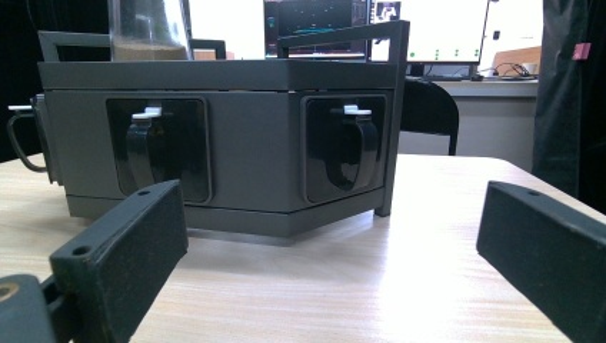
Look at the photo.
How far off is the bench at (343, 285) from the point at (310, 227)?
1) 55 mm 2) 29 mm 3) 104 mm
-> 1) 55 mm
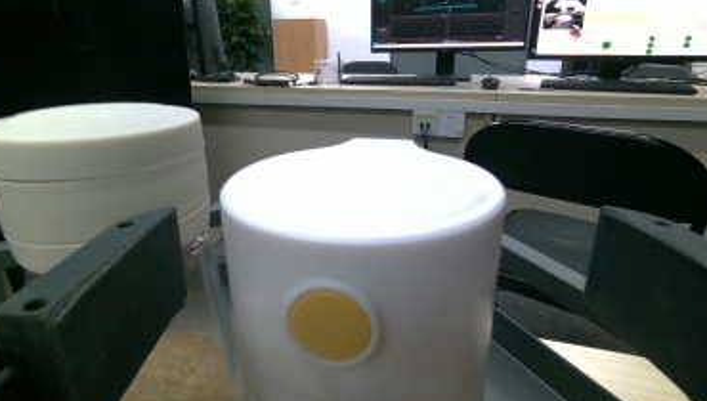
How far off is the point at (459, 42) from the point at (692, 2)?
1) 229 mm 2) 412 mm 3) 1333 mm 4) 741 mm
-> 4) 741 mm
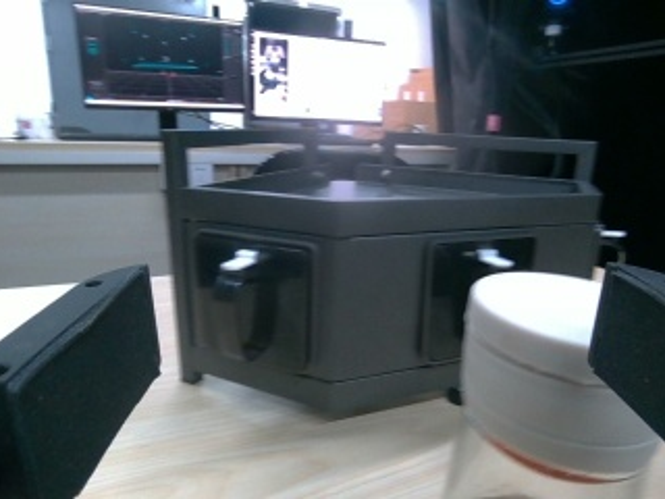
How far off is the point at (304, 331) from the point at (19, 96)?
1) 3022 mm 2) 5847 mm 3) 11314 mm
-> 1) 3022 mm
